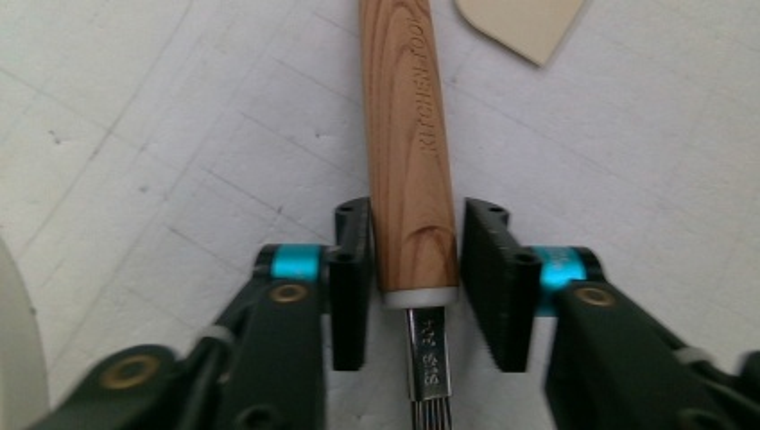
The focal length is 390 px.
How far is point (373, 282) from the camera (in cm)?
10.2
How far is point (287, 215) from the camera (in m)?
0.111
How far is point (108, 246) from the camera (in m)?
0.109
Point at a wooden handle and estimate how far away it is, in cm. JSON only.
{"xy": [409, 176], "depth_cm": 9.2}
